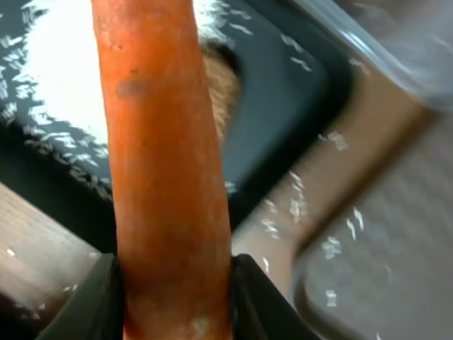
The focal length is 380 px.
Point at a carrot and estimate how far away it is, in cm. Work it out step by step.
Location: (165, 154)
Edge pixels: (110, 142), (214, 132)
Apparent span = √((214 - 110)² + (142 - 132)²) = 104 px
Actual span ≈ 2.4 cm
Distance from the camera = focal length × actual span / apparent span = 380 × 2.4 / 104 = 8.8 cm
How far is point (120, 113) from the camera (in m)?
0.085
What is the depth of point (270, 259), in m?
0.275
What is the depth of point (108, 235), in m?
0.280
